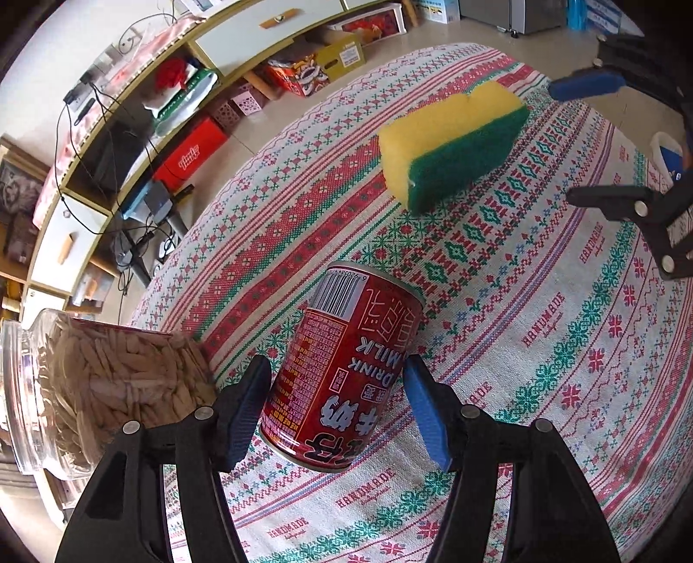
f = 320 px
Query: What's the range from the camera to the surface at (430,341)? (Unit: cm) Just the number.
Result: 14
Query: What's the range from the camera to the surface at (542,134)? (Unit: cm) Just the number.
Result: 14
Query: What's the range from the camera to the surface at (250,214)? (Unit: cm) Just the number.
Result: 19
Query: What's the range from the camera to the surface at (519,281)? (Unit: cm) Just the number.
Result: 13
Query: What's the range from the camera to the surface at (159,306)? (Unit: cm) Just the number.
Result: 20
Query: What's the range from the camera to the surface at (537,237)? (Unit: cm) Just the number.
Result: 13
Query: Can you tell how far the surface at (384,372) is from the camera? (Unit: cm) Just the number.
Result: 10
